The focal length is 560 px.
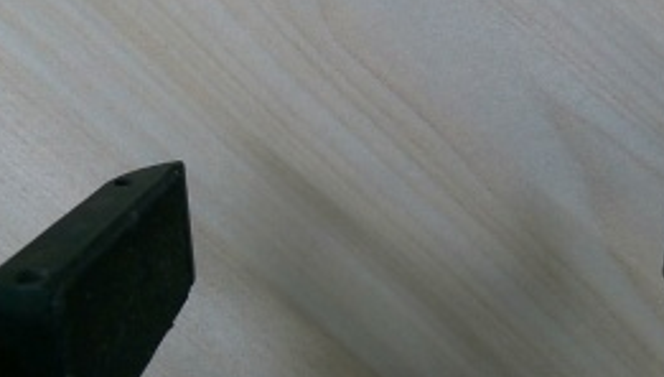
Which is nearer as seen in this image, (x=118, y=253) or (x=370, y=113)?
(x=118, y=253)

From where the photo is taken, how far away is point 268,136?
0.12 meters

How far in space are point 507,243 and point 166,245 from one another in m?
0.07

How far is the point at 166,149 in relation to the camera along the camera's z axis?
4.84 inches

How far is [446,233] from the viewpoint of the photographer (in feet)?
0.40

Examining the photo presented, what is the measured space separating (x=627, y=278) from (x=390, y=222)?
0.178ft

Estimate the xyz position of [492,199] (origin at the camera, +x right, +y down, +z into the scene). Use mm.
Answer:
(35, 2, 120)

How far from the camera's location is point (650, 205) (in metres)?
0.12

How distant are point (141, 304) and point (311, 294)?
49mm

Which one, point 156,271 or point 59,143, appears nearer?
point 156,271

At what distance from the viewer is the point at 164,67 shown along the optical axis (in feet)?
0.40

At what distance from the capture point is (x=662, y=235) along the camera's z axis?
11.8cm

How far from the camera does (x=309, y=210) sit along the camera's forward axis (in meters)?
0.12

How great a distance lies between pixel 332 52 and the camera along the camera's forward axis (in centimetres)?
12.1

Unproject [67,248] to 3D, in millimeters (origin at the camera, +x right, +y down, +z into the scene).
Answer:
(-30, 7, 67)

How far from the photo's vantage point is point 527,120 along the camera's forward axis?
11.9 centimetres

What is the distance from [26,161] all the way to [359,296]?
7.7 cm

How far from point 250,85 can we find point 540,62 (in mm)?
65

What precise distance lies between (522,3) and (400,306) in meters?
0.07

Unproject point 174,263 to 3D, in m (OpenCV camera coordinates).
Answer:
(-0.025, 0.012, 0.091)

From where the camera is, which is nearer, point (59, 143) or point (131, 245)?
point (131, 245)
